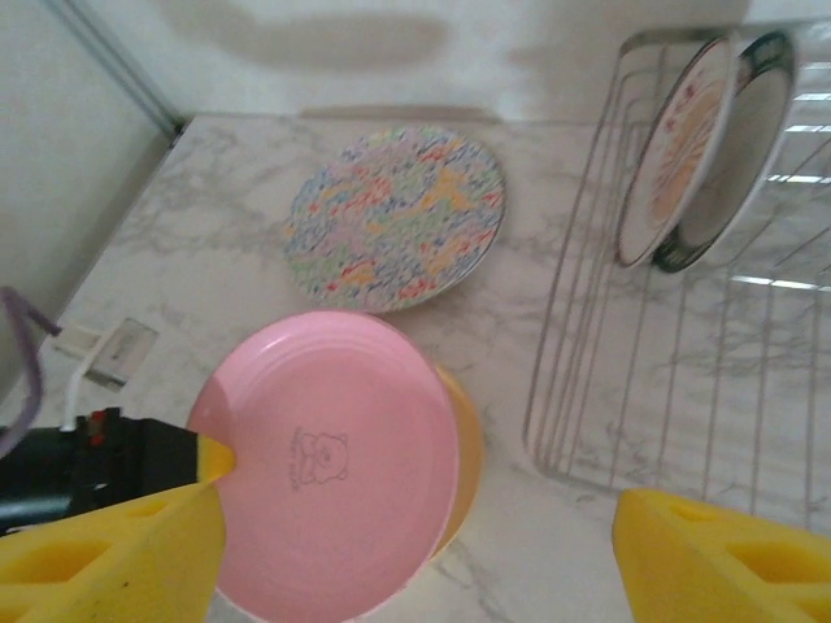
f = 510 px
<question>Camera-to-pink plate at pixel (333,414) range? Use cm. Tell me briefly.</question>
<answer>About 35.3 cm from the camera.</answer>
<question>Between the white plate at pixel (684,136) and the speckled plate at pixel (394,221), which is further from where the shot was taken? Tell me briefly.</question>
<answer>The speckled plate is the farther one.</answer>
<question>Do you know how wide the speckled plate at pixel (394,221) is? Use cm. Tell me briefly.</question>
<answer>That'd be about 25.0 cm.</answer>
<question>Give the depth of the dish rack relative to the camera. Use cm. Tell me briefly.</question>
<answer>It's about 41.1 cm away.</answer>
<question>From the dish rack at pixel (684,382), how far is the speckled plate at pixel (394,221)? Use cm. Tell me briefly.</question>
<answer>About 32.5 cm, straight-line.</answer>
